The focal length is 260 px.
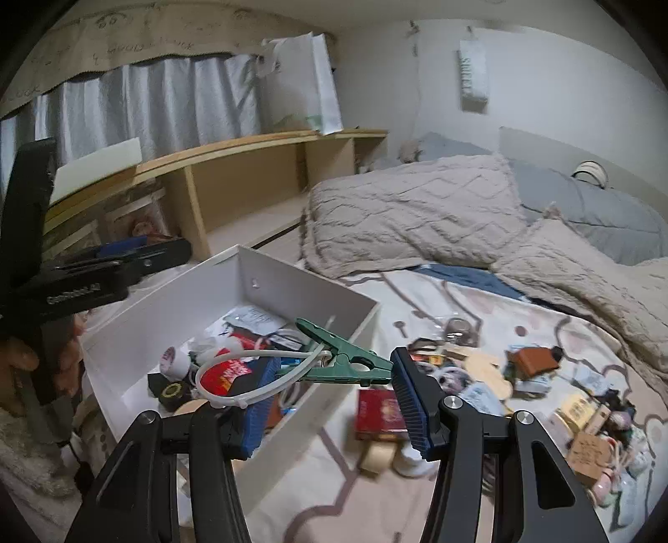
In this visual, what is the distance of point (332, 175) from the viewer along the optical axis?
1038mm

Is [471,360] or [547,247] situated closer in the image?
[471,360]

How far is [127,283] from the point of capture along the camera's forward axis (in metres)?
0.098

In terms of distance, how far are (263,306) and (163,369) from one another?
8.24 inches

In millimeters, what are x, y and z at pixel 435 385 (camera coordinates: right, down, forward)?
(36, 36, 85)

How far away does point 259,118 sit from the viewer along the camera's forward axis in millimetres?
823

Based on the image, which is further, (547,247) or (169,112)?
(169,112)

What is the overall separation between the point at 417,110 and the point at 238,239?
3.325 feet

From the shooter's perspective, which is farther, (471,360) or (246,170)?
(246,170)

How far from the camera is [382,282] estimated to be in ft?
1.746

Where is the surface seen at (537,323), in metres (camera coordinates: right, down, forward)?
(0.377, 0.067, 0.373)

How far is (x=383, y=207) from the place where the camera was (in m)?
0.600

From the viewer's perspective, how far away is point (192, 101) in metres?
0.605

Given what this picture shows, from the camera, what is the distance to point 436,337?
0.398m

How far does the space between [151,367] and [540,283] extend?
2.445 ft

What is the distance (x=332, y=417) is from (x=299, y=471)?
8.2cm

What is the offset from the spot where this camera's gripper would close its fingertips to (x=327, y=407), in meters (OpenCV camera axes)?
(-0.010, 0.093, 0.130)

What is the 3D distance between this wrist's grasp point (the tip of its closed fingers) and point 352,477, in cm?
19.5

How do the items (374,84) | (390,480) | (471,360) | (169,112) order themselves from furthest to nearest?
(374,84) > (169,112) > (471,360) > (390,480)

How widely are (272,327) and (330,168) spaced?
857 mm

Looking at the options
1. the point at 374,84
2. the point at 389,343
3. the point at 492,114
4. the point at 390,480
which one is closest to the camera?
the point at 390,480

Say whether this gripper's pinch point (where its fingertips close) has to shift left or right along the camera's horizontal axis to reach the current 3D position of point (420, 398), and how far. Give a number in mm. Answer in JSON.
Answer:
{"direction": "right", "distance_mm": 28}

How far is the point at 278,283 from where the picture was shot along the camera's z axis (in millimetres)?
393

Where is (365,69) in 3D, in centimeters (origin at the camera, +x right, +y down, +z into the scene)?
(15.0, -112.3, 96.6)

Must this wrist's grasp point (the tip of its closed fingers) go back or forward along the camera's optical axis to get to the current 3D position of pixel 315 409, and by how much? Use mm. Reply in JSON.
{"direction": "forward", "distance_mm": 93}

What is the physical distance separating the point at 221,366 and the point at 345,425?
6.63 inches

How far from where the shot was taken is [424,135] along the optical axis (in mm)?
826
